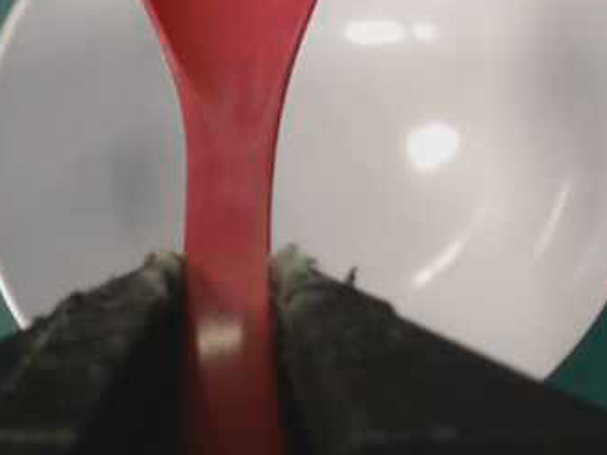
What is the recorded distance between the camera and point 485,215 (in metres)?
0.303

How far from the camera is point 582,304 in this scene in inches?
9.69

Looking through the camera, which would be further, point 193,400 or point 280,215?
point 280,215

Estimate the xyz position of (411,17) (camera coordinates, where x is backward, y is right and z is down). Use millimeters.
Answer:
(-318, 28, -55)

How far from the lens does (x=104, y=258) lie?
300 mm

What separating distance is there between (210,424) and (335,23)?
0.193 meters

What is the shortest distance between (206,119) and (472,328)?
0.132 meters

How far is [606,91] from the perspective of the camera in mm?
268

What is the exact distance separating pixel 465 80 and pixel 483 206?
0.110 ft

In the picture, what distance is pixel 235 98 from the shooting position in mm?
165

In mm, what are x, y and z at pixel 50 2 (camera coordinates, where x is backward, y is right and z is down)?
(-286, -60, -54)

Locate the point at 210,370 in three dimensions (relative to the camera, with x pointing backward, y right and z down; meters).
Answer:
(-0.155, -0.012, 0.019)

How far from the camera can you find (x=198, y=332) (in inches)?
6.16

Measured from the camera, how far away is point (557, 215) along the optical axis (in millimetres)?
275

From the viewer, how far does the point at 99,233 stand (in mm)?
301

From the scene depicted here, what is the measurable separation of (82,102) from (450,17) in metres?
0.096

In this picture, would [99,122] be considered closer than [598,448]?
No

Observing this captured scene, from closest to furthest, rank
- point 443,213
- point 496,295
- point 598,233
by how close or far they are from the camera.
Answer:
point 598,233
point 496,295
point 443,213

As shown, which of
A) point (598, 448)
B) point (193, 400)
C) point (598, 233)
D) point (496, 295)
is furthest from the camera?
point (496, 295)

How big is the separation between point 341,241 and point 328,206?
11mm

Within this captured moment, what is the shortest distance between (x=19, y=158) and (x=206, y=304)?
0.139m

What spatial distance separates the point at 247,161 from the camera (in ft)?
0.534

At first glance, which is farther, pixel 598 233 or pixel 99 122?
pixel 99 122
